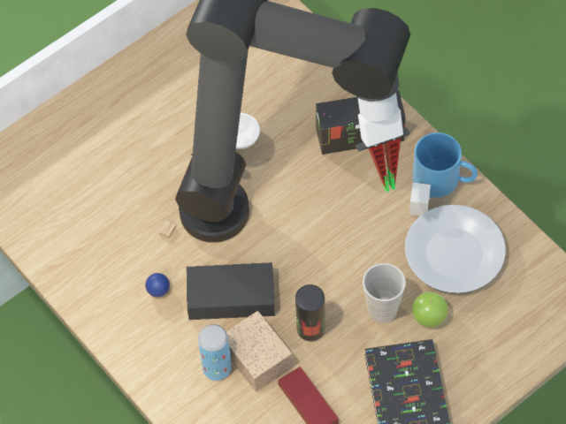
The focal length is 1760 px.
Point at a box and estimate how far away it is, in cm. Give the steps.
Location: (230, 291)
Opposite edges: (187, 293), (273, 289)
Apparent size = sqrt((273 - 187)^2 + (293 - 289)^2) = 86 px
Actual size: about 16.0 cm
Depth = focal length * actual size / apparent size = 1760 * 16.0 / 86 = 327.4 cm
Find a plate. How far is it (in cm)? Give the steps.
Location: (455, 248)
Opposite edges: (405, 248), (504, 248)
Apparent size = 504 - 405 = 99 px
Actual size: about 18.6 cm
Depth = focal length * actual size / apparent size = 1760 * 18.6 / 99 = 330.7 cm
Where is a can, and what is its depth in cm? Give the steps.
Location: (310, 313)
Opposite edges: (296, 312), (325, 312)
Apparent size = 325 - 296 = 29 px
Actual size: about 5.1 cm
Depth = focal length * actual size / apparent size = 1760 * 5.1 / 29 = 309.5 cm
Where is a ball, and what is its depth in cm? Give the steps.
Location: (157, 284)
Opposite edges: (145, 285), (169, 285)
Apparent size = 169 - 145 = 24 px
Actual size: about 4.4 cm
Depth = focal length * actual size / apparent size = 1760 * 4.4 / 24 = 322.7 cm
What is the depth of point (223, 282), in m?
3.265
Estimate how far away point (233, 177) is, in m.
3.267
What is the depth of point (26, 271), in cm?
334.2
